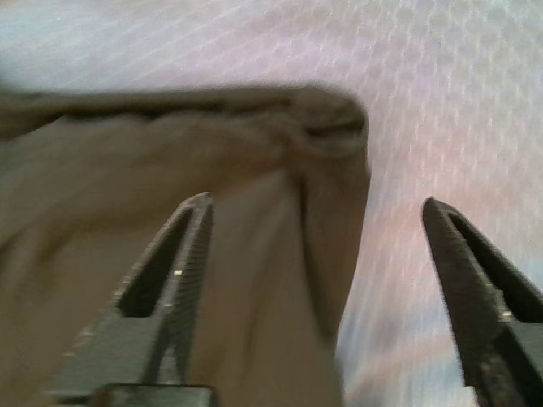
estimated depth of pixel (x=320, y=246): 6.5 inches
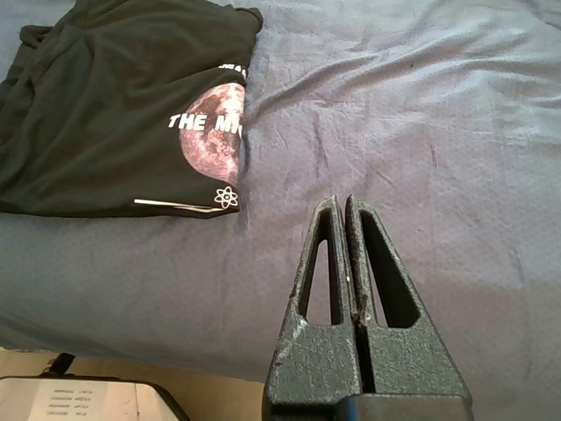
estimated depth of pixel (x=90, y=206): 13.4 inches
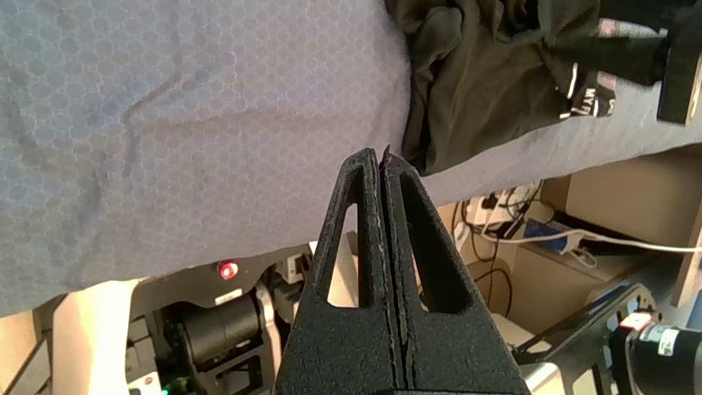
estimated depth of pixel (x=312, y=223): 12.8 inches
